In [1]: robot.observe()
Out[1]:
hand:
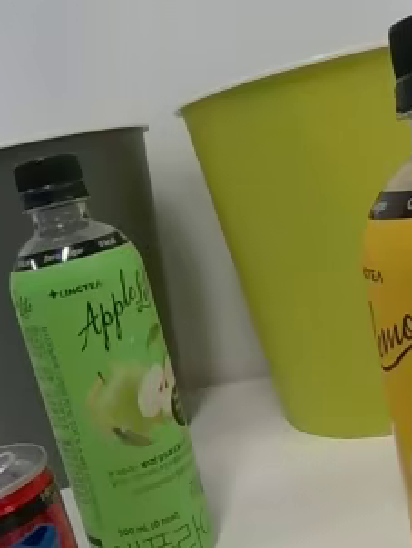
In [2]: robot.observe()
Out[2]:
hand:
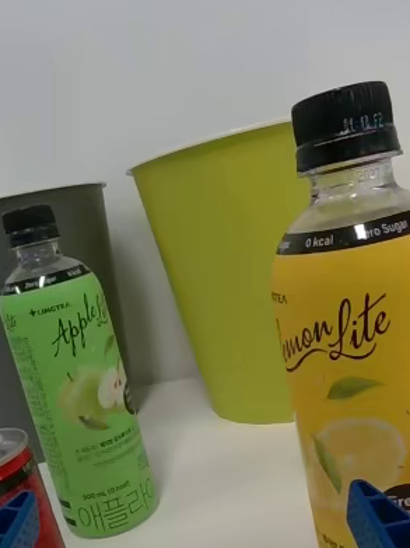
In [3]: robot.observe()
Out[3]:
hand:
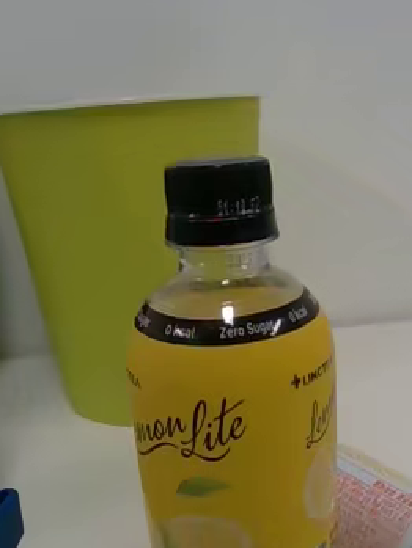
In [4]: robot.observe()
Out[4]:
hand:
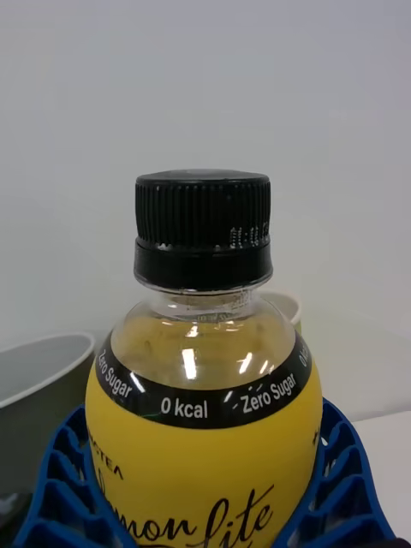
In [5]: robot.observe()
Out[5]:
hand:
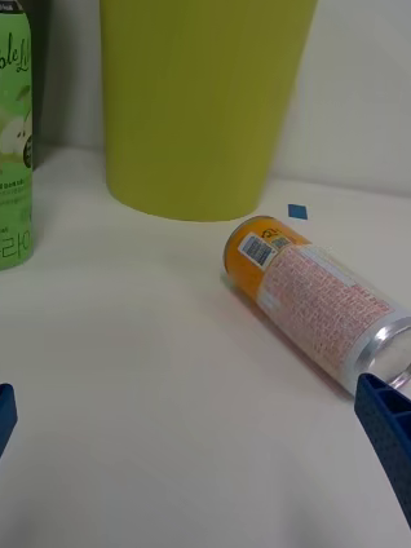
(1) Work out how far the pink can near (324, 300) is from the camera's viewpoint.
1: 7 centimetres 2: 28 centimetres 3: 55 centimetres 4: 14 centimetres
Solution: 2
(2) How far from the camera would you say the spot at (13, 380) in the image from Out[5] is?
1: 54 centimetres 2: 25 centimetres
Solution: 2
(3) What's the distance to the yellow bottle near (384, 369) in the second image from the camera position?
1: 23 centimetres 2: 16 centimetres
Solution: 2
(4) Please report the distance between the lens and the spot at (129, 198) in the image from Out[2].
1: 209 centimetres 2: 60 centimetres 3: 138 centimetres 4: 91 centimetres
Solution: 2
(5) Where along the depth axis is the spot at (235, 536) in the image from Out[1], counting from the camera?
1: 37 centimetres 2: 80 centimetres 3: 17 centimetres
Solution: 1
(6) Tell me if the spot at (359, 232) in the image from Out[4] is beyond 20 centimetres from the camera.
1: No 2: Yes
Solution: 2
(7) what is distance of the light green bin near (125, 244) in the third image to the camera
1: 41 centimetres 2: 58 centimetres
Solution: 1
